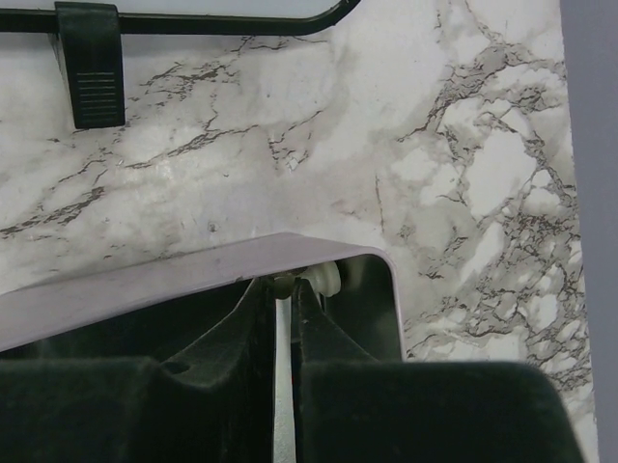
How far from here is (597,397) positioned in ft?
0.99

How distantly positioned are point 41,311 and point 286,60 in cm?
11.6

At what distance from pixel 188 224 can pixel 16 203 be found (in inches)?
1.99

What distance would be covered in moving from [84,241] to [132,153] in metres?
0.03

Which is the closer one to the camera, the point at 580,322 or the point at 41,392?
the point at 41,392

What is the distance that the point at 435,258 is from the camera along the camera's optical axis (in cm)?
20.5

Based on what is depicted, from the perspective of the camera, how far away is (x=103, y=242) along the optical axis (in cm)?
13.1

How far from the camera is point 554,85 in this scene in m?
0.24

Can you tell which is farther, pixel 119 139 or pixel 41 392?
pixel 119 139

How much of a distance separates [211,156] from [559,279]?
0.23 m

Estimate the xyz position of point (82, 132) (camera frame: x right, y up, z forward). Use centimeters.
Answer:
(-6.9, 3.0, 12.6)

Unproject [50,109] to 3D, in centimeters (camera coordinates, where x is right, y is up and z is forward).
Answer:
(-7.6, 3.6, 12.1)

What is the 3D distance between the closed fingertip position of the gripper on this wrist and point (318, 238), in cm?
2.6

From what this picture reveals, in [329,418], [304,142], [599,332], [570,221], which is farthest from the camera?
[599,332]

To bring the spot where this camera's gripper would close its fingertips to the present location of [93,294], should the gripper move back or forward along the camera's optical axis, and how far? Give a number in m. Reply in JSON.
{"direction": "back", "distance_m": 0.034}

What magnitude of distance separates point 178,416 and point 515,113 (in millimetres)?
241

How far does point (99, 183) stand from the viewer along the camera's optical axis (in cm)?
12.9

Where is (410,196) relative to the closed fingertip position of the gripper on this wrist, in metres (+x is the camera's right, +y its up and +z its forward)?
(0.055, 0.036, 0.045)

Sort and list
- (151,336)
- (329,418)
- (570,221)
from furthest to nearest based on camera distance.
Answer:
(570,221), (151,336), (329,418)

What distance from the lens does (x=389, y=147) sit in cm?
18.5

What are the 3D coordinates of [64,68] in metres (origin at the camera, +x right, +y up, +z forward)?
(-0.059, 0.040, 0.099)

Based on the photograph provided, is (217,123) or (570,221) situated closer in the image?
(217,123)

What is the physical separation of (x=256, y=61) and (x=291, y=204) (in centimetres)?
5.4

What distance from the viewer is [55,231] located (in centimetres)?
12.4

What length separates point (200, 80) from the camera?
14.2 cm

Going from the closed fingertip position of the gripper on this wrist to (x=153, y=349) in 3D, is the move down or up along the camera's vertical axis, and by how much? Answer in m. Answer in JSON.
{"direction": "down", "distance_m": 0.020}

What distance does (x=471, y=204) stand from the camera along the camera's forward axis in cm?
21.5
